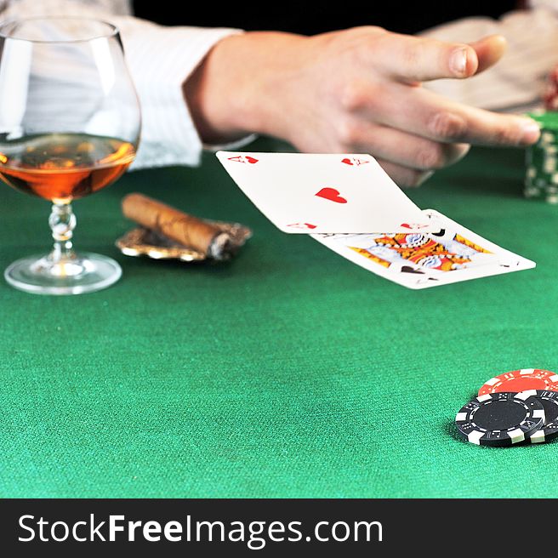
### Under 23 inches from the camera, the cigar?
no

### i need the depth for the white striped poker chip at pixel (500,418)
24.0 inches

### What's the depth of the playing card at pixel (427,253) in this frame?
24.7 inches

### Please determine how far apart the shirt cuff at pixel (165,87) and the playing card at pixel (427,253) are.
12.4 inches

### Is the surface at (167,115) in front of the surface at (264,420), as seen from the camera?
no

### In terms of distance from the camera, does the surface at (133,281) exceed the shirt cuff at pixel (165,87)?
no

### need distance the white striped poker chip at pixel (500,418) to the cigar at pixel (179,226)
9.4 inches

### Give an estimate of the distance between the surface at (167,115) and the surface at (133,281).
7.0 inches

